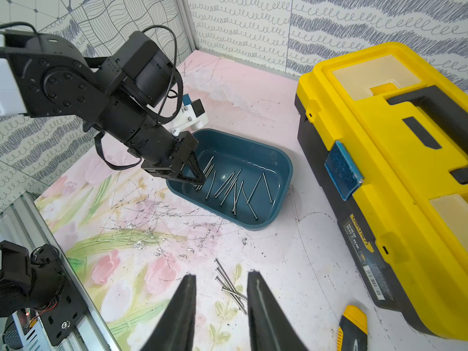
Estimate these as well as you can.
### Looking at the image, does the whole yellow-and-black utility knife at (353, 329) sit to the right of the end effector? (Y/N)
Y

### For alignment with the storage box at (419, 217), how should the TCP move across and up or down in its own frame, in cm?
19.3 cm right / 3.4 cm down

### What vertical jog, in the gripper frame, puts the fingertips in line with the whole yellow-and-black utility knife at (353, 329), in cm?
22.6 cm down

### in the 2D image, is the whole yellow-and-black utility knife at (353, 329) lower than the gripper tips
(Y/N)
Y

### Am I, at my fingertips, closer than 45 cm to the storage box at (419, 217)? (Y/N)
Y

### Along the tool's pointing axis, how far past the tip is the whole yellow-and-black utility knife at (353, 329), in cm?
9.6 cm

